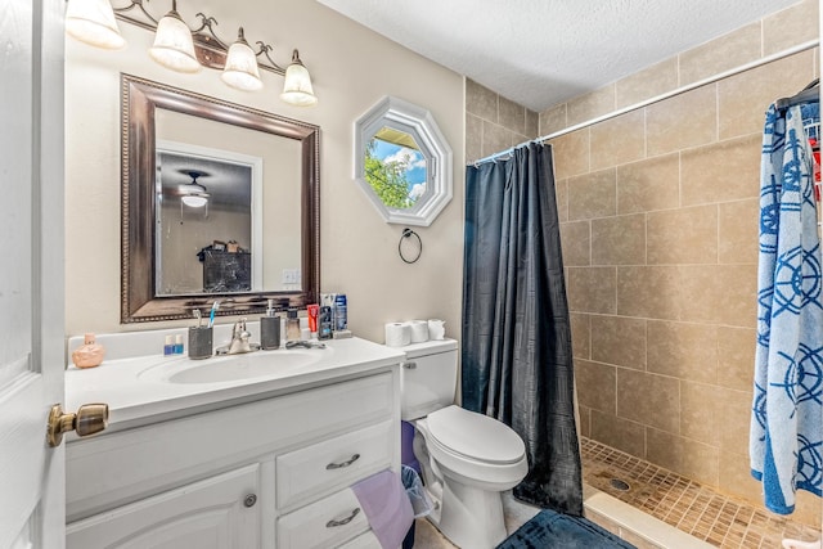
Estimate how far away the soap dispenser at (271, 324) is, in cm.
134.4
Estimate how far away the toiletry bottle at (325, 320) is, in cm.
152.5
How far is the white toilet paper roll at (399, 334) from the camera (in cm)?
171.5
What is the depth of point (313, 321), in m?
1.507
